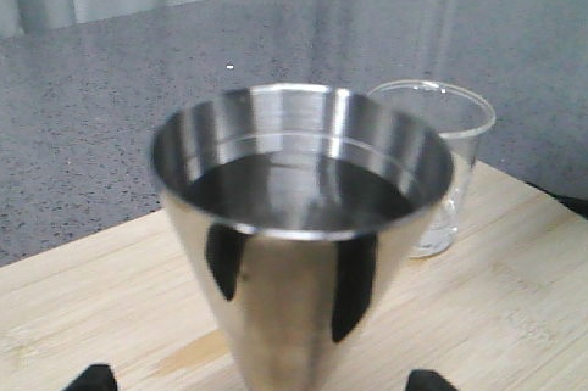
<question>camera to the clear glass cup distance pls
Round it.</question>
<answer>About 24 centimeters.</answer>
